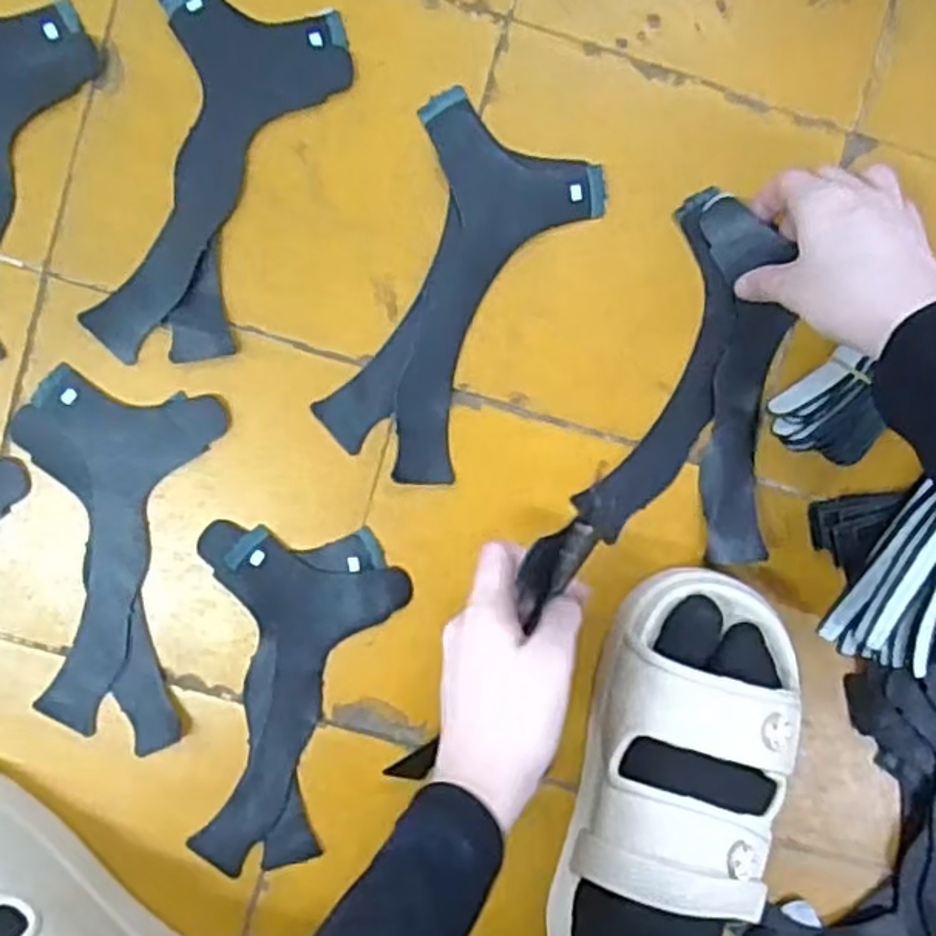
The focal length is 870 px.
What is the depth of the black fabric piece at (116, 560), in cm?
48.5
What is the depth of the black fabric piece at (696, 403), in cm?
48.2
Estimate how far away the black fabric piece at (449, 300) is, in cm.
48.1
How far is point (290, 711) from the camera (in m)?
0.497
